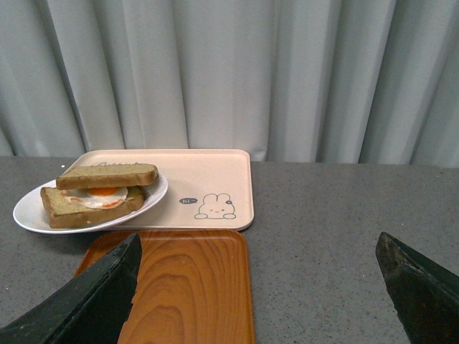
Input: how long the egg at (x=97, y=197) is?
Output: 88 millimetres
